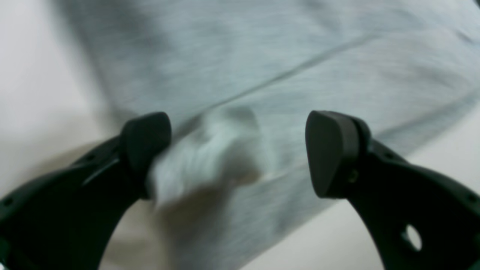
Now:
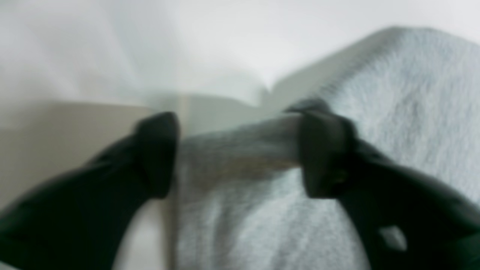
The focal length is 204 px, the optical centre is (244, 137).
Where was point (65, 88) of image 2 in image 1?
out of view
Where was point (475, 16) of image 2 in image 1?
out of view
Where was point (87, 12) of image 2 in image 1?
out of view
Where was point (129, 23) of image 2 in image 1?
out of view
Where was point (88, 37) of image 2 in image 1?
out of view
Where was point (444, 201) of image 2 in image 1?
on the gripper
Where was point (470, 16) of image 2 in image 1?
out of view
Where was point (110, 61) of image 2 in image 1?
out of view
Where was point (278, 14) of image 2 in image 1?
out of view
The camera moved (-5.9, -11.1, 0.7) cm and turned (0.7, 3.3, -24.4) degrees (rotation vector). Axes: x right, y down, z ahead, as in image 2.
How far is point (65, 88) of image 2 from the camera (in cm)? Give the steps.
Match in image 1: out of view, so can't triangulate
Estimated depth ≈ 10.3 cm
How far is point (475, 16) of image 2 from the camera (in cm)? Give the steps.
Match in image 1: out of view, so can't triangulate
Estimated depth ≈ 15.6 cm
